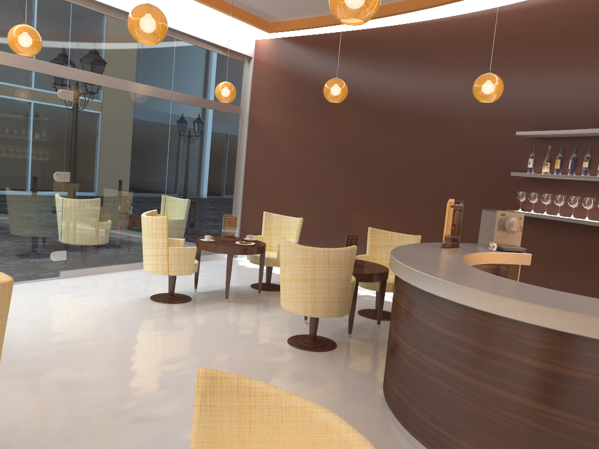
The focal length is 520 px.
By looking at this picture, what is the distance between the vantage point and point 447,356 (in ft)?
9.56

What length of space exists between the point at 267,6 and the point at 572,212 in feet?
16.7

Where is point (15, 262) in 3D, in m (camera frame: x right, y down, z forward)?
(-3.35, 0.45, 6.11)

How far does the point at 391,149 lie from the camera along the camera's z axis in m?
7.39

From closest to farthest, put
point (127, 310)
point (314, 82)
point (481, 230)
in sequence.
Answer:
1. point (481, 230)
2. point (127, 310)
3. point (314, 82)

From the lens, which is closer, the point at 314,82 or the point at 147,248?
the point at 147,248

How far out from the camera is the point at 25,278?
6235 millimetres

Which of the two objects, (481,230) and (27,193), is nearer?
(481,230)

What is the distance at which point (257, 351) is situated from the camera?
463cm

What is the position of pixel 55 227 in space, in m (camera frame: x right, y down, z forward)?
(-3.04, 0.03, 6.47)

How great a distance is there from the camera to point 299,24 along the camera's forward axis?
814 cm

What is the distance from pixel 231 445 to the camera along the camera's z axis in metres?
1.52

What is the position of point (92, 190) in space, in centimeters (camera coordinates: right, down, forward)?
(-272, -45, 682)

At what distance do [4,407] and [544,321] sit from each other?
3.18 m

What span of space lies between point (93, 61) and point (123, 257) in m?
2.65

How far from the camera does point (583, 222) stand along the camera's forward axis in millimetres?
4948

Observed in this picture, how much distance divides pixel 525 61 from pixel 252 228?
4995mm

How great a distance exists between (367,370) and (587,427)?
2182 millimetres

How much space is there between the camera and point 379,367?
451cm

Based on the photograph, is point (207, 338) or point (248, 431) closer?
point (248, 431)

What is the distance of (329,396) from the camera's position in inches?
151

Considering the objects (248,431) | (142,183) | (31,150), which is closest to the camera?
(248,431)

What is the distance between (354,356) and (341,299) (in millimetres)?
553
